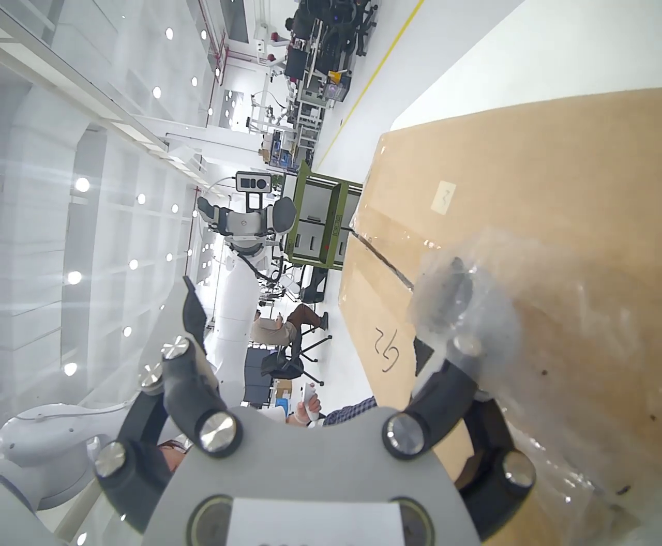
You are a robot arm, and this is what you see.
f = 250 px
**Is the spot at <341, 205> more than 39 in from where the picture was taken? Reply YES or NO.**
YES.

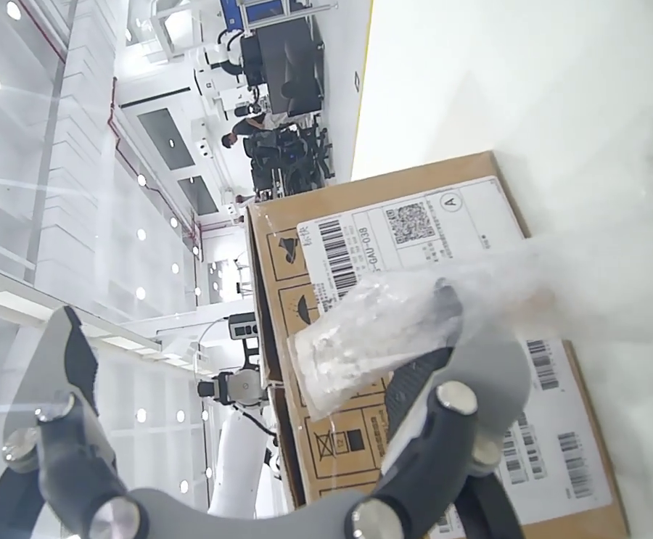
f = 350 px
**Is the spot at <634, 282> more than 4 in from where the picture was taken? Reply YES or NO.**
YES.

